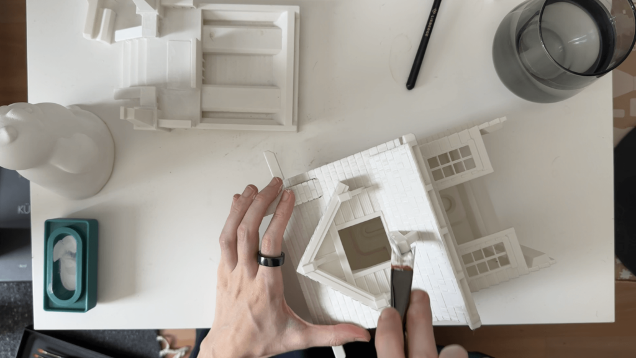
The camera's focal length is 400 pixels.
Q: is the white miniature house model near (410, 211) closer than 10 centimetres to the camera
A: no
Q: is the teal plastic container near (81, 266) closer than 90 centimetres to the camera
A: yes
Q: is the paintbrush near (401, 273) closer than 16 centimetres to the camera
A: no
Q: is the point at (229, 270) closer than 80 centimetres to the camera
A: yes
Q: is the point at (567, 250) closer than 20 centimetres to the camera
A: no
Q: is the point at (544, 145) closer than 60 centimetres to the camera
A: yes
